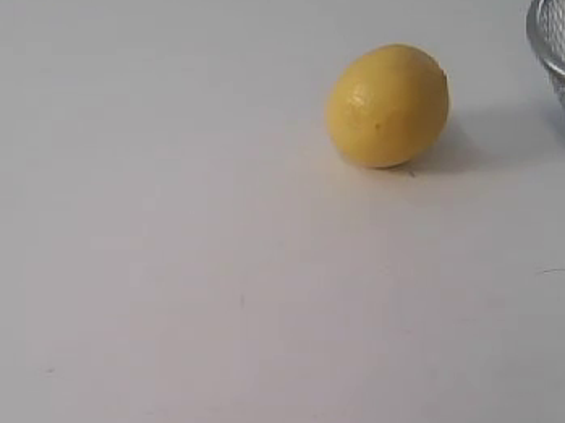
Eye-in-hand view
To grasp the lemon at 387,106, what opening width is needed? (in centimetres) 5.9 cm
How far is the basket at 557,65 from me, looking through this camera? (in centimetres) 36.4 cm
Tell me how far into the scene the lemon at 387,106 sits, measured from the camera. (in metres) 0.373 m
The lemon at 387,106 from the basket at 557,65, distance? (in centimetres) 7.7 cm
